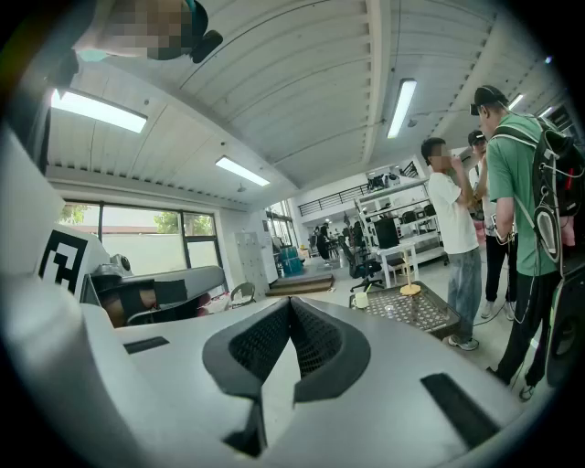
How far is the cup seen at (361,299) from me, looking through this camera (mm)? 840 millimetres
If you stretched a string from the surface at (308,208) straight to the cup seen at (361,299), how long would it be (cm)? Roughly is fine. 601 centimetres
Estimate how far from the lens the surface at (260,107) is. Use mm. 1248 millimetres
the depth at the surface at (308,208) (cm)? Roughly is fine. 664 centimetres
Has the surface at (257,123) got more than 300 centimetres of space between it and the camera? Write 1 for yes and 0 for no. 0
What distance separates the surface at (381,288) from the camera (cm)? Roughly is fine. 208 centimetres
